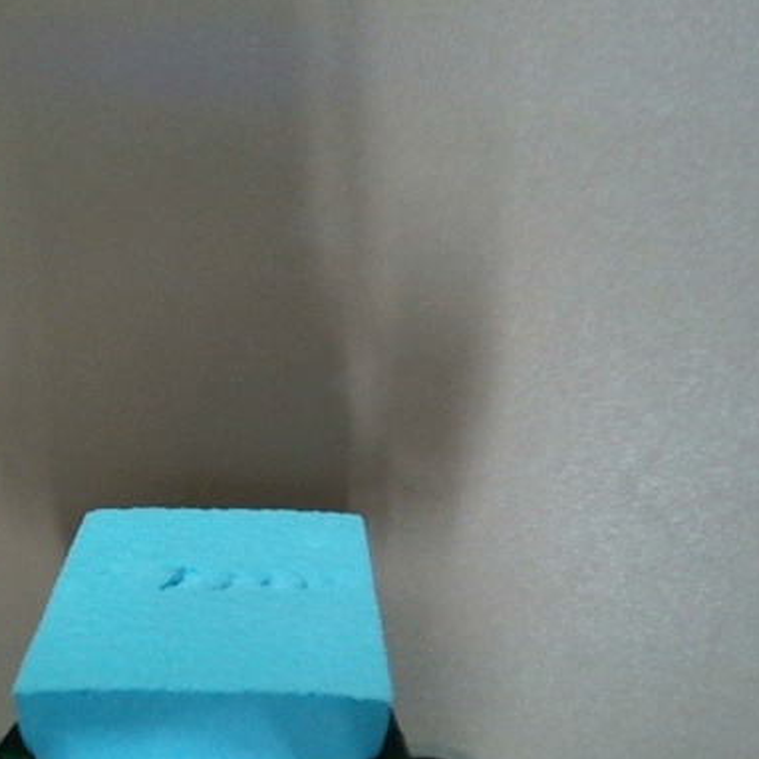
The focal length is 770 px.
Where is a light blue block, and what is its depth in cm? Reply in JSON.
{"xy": [205, 696], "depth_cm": 11.5}
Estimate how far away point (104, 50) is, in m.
0.156
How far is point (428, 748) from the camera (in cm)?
18.9
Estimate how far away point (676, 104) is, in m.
0.138
